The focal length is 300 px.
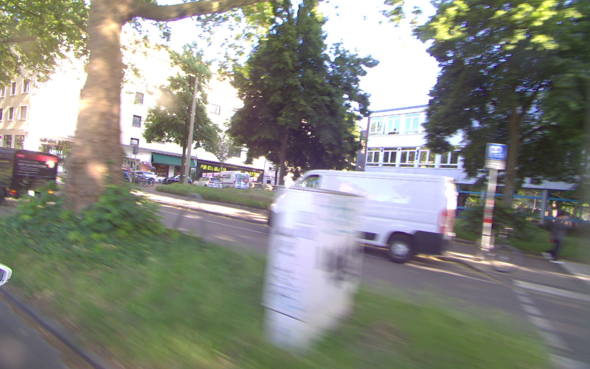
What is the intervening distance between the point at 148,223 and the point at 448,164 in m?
32.2

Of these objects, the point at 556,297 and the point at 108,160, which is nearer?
the point at 108,160

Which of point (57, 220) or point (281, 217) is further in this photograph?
point (57, 220)

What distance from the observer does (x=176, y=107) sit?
28178 mm

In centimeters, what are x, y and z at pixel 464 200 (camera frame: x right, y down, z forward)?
(2157, 102, 3882)

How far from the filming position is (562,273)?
27.4ft

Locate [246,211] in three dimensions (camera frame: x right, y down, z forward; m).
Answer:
(-2.55, 0.92, 15.49)

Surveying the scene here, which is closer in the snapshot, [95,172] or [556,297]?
[95,172]

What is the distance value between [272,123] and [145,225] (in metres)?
12.9

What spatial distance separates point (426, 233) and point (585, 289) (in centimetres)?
364

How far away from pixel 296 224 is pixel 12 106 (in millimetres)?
48676

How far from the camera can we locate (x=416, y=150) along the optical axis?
112 ft

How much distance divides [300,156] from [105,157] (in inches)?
657

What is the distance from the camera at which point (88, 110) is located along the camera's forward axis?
519 cm

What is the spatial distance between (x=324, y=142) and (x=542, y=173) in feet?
38.5

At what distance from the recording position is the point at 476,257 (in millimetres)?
8704

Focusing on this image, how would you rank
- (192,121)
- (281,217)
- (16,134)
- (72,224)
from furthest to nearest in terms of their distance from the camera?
(16,134) → (192,121) → (72,224) → (281,217)

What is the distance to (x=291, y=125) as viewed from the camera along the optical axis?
1566 cm

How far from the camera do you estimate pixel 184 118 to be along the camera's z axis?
32.8 metres

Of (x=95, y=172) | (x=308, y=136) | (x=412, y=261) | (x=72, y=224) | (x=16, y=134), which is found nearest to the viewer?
(x=72, y=224)

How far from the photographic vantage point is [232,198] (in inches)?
731

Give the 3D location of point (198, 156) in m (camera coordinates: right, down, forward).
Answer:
(-14.78, -5.32, 45.92)

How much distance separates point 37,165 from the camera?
862cm
